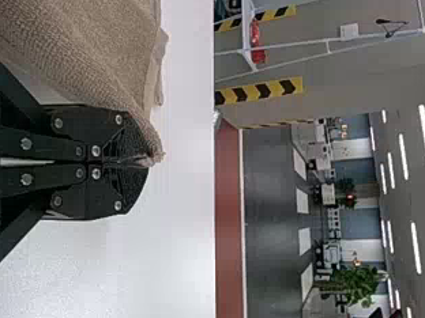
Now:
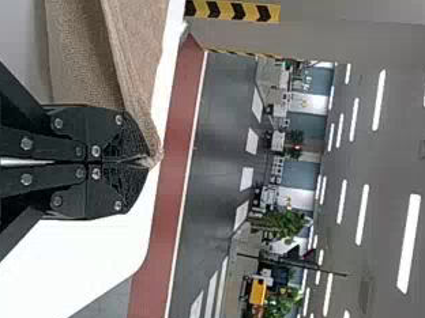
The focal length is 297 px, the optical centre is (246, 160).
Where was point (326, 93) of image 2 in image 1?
[366, 135]
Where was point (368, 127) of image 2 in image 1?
[422, 161]
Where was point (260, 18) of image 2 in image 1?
[285, 91]
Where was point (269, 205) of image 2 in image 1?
[334, 265]
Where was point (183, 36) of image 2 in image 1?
[217, 124]
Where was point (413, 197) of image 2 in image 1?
out of view
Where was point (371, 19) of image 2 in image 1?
[396, 67]
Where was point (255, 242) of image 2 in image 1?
[329, 310]
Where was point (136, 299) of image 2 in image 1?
out of view
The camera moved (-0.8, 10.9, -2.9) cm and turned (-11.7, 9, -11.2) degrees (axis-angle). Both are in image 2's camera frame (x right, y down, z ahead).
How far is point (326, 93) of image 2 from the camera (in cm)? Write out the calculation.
Match in image 1: (366, 135)
Lens distortion: small
Corrected for the turn = (366, 135) rotated by (11.7, -9, 11.2) degrees = (326, 94)
Parallax in y = 94 − 93 = 1 px, too small to triangulate
Depth by eye ≈ 1432.1 cm
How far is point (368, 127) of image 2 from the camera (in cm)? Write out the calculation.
Match in image 1: (422, 161)
Lens distortion: small
Corrected for the turn = (422, 161) rotated by (11.7, -9, 11.2) degrees = (368, 130)
Parallax in y = 130 − 127 = 3 px, too small to triangulate
Depth by eye ≈ 702.1 cm
